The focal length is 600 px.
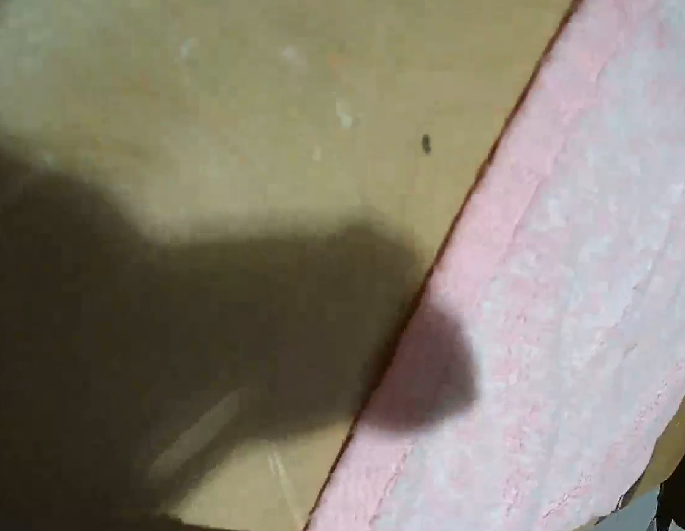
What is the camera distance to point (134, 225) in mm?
83

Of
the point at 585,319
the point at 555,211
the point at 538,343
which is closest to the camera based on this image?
the point at 555,211

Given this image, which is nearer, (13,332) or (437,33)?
(13,332)

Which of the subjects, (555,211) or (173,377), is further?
(555,211)

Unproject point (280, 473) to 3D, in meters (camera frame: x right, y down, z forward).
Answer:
(-0.014, 0.041, 0.121)

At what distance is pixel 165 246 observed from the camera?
0.285 ft

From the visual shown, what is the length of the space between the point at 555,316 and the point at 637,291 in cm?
6.0

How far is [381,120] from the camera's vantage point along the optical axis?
0.103m

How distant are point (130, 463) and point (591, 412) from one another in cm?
19.1

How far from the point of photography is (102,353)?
0.283 feet

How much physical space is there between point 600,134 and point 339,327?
8.1 centimetres

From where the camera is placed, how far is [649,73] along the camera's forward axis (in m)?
0.144

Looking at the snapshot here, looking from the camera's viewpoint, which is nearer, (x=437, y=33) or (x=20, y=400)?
(x=20, y=400)

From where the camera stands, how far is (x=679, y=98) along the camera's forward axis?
0.161 m

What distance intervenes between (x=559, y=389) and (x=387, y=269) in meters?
0.106

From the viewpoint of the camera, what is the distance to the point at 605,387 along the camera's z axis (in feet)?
0.748

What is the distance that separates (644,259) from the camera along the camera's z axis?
0.194 m

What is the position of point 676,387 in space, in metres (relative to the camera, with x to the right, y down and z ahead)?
(0.200, 0.068, 0.326)

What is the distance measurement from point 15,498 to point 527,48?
118 millimetres

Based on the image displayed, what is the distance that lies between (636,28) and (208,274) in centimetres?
10.9

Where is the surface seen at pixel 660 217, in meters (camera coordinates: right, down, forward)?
(0.105, -0.020, 0.190)

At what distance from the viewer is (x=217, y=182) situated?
89 mm

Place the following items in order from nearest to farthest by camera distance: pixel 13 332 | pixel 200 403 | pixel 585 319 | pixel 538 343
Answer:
pixel 13 332 → pixel 200 403 → pixel 538 343 → pixel 585 319
